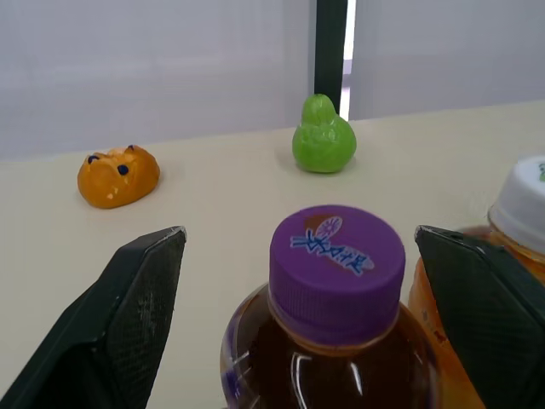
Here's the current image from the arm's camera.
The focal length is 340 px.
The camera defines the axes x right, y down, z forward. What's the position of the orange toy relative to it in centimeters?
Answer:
(-16.0, -2.6, 34.2)
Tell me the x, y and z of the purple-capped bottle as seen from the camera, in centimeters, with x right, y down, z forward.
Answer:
(1.0, 2.7, 6.9)
